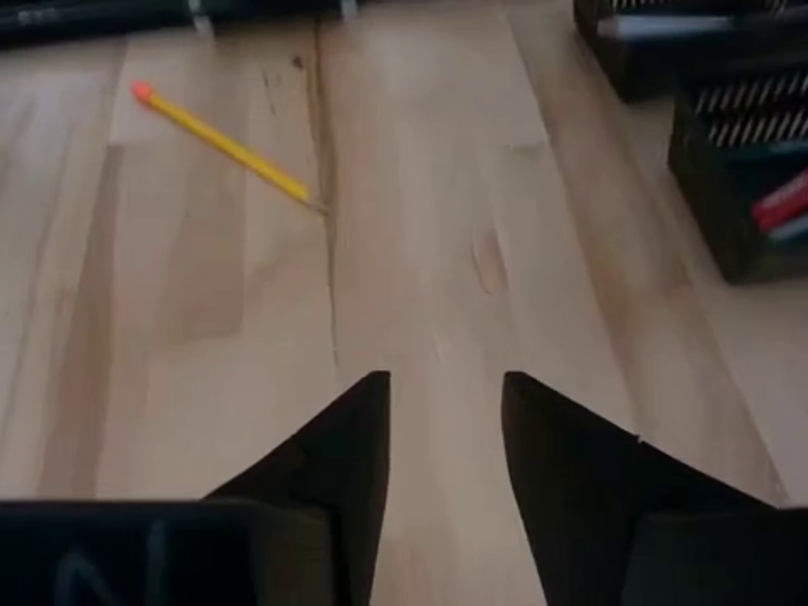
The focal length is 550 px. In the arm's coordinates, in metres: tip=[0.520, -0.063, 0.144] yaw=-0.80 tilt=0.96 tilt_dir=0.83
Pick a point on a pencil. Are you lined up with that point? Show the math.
Pencil: pixel (228, 147)
Going straight down, the gripper lands at: (458, 547)
Gap right in the image: about -0.132 m
Gap up in the image: about 0.230 m
Image right, in the arm's axes = (cos(yaw), sin(yaw)) = (cos(-0.80), sin(-0.80)) = (0.697, -0.717)
Image up, in the arm's axes = (-sin(yaw), cos(yaw)) = (0.717, 0.697)
Move = gap right * image right + gap up * image up = -0.132 * (0.697, -0.717) + 0.230 * (0.717, 0.697) = (0.073, 0.255) m
Goal = tip + move = (0.520, -0.063) + (0.073, 0.255) = (0.593, 0.192) m
Distance to move = sqrt(0.073^2 + 0.255^2) = 0.265 m
Lined up (within 0.02 m)? 0.265 >= 0.02, so no
